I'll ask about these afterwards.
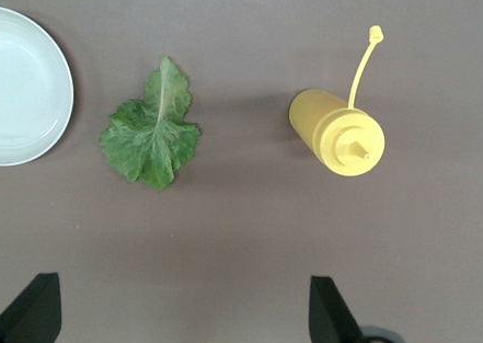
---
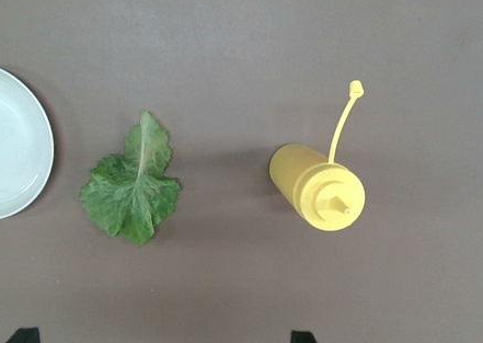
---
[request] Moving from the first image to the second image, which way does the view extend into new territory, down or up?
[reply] up
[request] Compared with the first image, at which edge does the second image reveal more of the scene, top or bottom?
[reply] top
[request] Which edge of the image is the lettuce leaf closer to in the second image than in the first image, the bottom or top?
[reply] bottom
